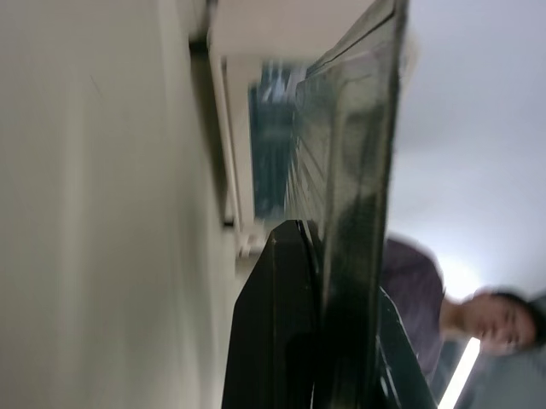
The distance between the camera and point [403, 333] comes out to 0.07 metres.
Comparing point [299, 293] with point [520, 329], the object at greater depth is point [520, 329].
The camera is separated from point [287, 277] by 0.06 metres.
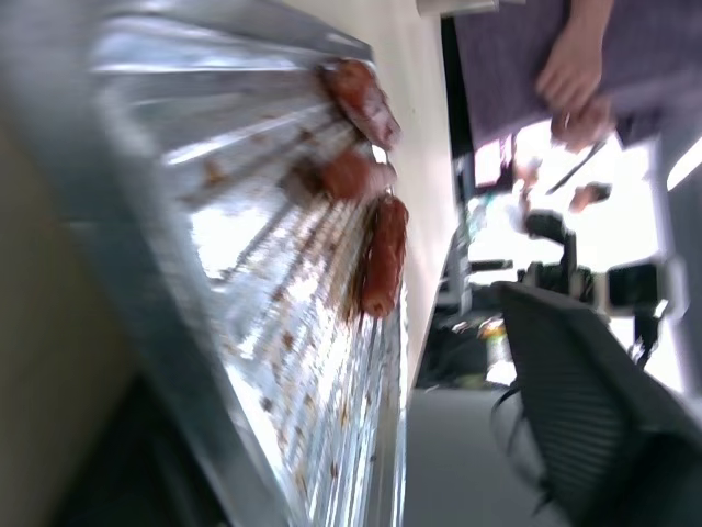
The distance between the camera and point [99, 133] comes out to 0.08 metres.
Comparing point [354, 82] with point [552, 86], the object at greater depth is point [552, 86].
The camera is separated from point [641, 281] by 0.36 metres.
